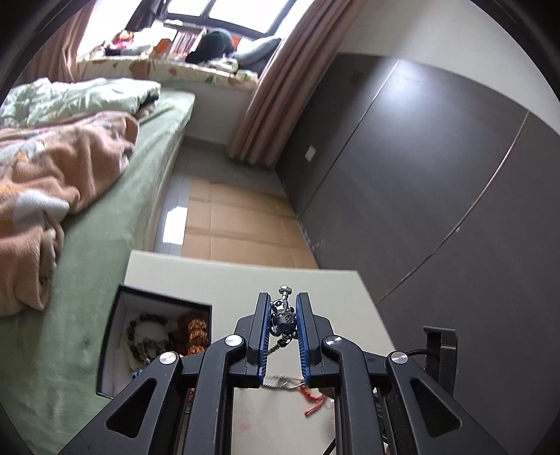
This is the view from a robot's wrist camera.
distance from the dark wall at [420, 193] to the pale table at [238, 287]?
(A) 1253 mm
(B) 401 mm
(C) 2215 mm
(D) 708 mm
D
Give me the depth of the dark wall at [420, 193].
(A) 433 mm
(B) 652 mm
B
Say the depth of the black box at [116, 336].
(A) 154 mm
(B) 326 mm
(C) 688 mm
A
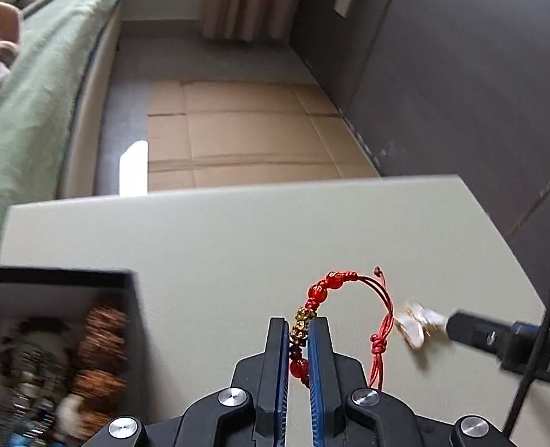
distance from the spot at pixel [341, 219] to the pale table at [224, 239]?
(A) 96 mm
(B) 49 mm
A
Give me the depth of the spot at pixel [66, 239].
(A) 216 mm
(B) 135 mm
A
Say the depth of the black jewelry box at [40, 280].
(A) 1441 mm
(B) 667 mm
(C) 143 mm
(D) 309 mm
C
